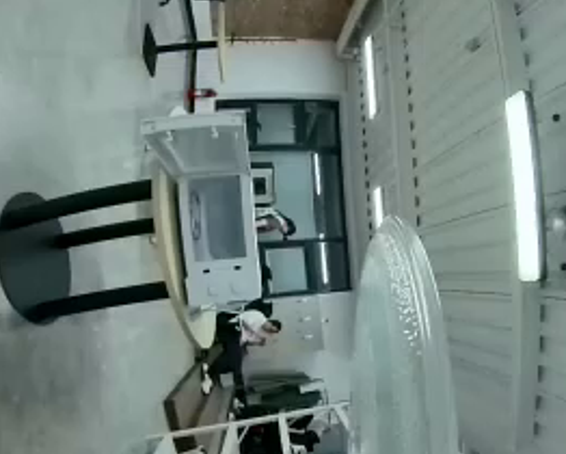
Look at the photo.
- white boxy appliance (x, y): (212, 215)
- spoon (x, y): no spoon visible
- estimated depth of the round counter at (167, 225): 1.2m
